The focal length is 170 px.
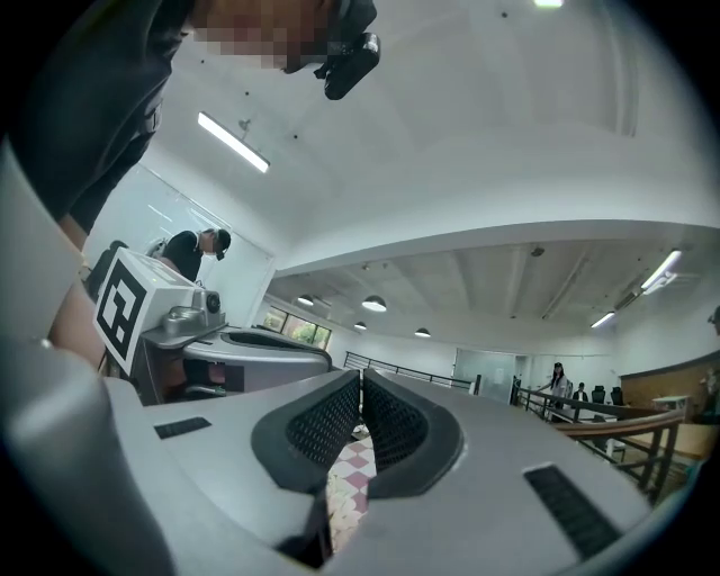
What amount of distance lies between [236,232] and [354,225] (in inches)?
90.94

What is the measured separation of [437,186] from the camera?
1.632 metres

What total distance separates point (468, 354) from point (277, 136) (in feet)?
23.889

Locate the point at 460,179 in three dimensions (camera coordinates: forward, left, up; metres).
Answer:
(1.473, -1.039, 1.122)

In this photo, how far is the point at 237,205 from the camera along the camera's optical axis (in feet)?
8.978

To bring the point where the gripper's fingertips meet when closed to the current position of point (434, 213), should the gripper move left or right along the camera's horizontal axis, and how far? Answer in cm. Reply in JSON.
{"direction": "right", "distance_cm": 69.8}

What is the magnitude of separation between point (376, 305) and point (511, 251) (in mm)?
2817

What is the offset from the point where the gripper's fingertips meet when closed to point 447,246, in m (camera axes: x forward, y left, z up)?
(1.275, -0.754, 0.396)

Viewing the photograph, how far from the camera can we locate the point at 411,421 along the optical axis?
6.1 centimetres

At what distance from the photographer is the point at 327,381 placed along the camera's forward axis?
0.083 meters

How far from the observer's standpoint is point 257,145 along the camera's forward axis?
7.072 feet

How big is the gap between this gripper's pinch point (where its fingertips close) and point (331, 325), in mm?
6073

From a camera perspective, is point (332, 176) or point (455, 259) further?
point (455, 259)

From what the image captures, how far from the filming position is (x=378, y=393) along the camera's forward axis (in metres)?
0.084

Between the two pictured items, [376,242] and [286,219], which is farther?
[286,219]

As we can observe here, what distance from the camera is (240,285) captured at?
2.793 m

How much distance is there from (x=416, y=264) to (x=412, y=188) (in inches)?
83.25

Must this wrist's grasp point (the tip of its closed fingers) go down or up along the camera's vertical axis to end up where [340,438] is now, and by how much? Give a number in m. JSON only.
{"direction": "down", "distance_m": 0.032}

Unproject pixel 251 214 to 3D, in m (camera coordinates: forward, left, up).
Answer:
(2.895, 2.188, 1.426)

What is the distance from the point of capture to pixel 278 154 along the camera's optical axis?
228.5 centimetres

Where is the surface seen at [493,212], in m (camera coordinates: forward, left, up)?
(1.095, -1.045, 0.589)

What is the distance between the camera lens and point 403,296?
16.199 ft

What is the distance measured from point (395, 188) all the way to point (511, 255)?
2583 millimetres

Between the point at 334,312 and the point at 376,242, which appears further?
the point at 334,312

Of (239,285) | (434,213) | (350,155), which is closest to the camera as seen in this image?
(434,213)

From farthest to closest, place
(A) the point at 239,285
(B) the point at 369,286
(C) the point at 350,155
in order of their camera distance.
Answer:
(B) the point at 369,286
(A) the point at 239,285
(C) the point at 350,155

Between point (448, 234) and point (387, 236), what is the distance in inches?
24.15
